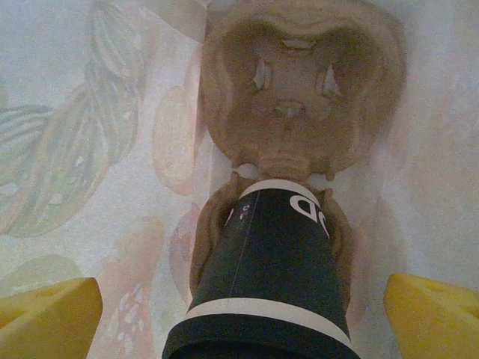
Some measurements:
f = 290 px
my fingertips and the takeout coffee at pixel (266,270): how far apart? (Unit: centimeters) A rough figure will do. about 3 cm
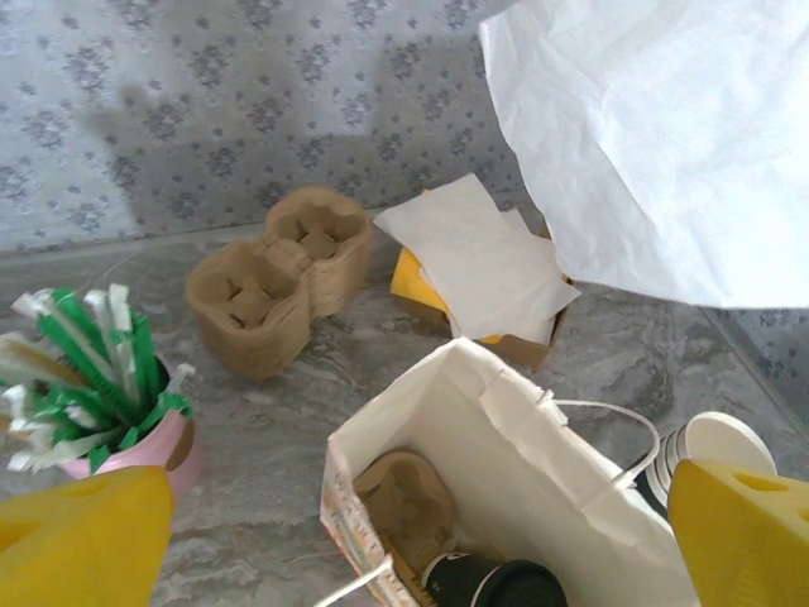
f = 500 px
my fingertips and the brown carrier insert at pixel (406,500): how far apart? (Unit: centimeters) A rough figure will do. about 43 cm
